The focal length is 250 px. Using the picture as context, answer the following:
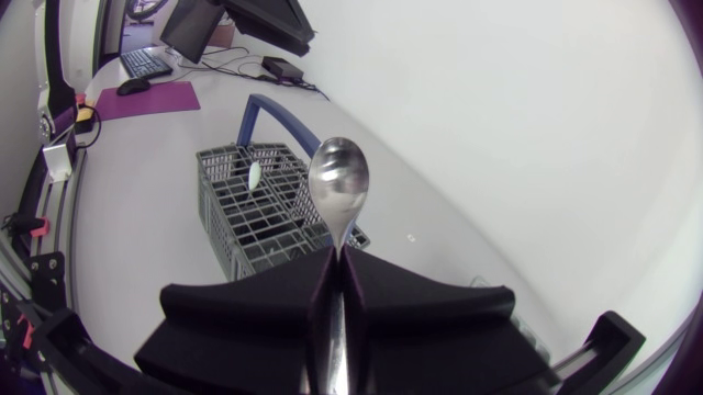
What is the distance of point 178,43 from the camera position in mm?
790

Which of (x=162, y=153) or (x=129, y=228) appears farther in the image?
(x=162, y=153)

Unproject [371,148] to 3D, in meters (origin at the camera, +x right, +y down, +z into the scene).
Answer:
(0.098, -0.117, 0.801)

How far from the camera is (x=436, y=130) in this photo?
2.373 feet

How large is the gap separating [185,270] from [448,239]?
559 mm

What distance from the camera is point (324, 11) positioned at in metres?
0.97

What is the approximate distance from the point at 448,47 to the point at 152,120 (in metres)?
0.86

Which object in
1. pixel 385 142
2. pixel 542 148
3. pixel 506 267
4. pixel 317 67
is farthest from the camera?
pixel 317 67

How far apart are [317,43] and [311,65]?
0.12 metres

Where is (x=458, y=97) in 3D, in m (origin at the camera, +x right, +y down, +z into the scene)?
(0.344, -0.259, 0.647)

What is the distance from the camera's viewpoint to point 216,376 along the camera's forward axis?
0.03 metres

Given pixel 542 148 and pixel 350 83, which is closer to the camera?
pixel 542 148

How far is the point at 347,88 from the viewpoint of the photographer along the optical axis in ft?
3.16

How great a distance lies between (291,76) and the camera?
3.418 feet

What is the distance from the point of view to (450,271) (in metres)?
0.48

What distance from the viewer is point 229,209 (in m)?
0.25

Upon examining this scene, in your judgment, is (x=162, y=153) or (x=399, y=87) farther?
(x=399, y=87)

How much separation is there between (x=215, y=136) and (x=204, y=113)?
0.423 feet

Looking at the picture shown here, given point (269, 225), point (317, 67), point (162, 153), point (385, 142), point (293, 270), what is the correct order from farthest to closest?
point (317, 67)
point (385, 142)
point (162, 153)
point (269, 225)
point (293, 270)

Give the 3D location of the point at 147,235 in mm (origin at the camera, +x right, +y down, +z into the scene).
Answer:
(-293, 76, 288)

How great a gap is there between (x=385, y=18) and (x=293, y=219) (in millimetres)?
845

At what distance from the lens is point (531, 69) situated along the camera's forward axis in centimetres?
46.7

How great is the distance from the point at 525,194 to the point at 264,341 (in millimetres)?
722
